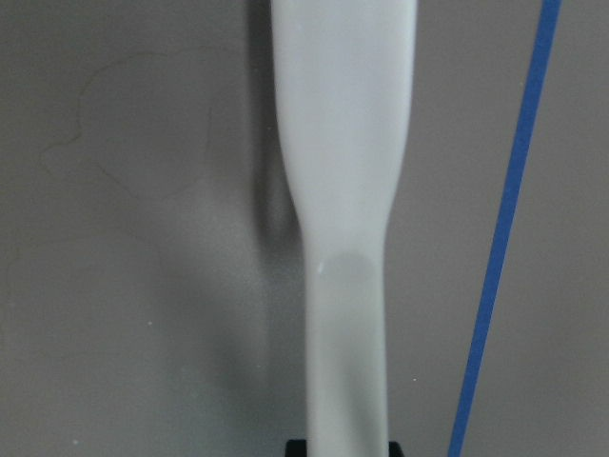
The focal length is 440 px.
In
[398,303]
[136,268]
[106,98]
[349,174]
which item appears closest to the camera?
[349,174]

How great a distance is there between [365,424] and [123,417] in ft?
0.538

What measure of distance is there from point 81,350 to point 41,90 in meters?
0.143

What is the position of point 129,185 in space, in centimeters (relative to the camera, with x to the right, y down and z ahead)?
(-8.9, -2.1, 22.2)

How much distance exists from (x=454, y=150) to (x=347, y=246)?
9.4cm

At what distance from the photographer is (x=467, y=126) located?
23.7 cm

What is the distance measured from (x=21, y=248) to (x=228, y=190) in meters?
0.110

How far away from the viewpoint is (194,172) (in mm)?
225

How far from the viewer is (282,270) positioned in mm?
251

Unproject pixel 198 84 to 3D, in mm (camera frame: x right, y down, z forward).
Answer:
(-51, -68, 210)

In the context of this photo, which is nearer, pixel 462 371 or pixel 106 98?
pixel 106 98

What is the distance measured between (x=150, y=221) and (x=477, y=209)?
18.2cm

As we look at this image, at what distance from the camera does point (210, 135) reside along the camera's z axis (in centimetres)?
21.9

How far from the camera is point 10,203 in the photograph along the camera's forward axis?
0.217 metres

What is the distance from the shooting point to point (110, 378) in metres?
0.261

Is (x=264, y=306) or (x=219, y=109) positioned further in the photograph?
(x=264, y=306)

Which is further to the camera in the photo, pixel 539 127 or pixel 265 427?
pixel 265 427

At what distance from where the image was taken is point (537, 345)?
0.981ft

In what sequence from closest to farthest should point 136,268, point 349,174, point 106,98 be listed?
point 349,174 < point 106,98 < point 136,268

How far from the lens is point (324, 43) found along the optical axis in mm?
176

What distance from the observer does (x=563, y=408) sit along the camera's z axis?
1.066ft

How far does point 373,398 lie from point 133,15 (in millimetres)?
201

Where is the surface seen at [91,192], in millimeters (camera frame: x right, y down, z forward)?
(-108, -17, 221)
